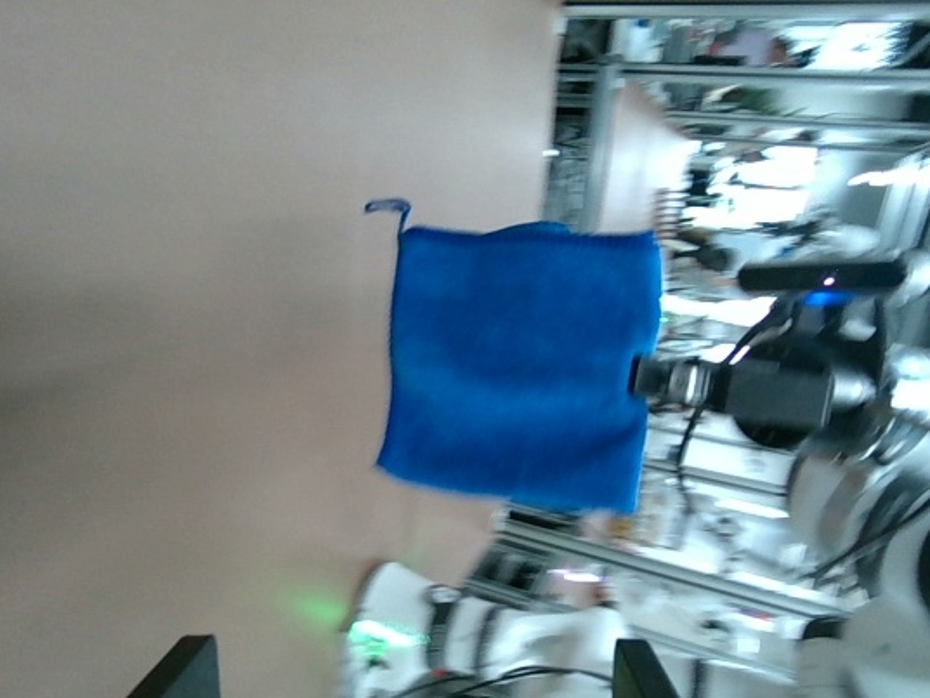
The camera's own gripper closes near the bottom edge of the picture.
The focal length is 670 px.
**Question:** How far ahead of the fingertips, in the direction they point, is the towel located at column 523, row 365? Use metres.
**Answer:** 0.248 metres.

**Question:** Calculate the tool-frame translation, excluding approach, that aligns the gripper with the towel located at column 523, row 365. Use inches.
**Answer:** 1.9 inches to the right, 3.0 inches up.

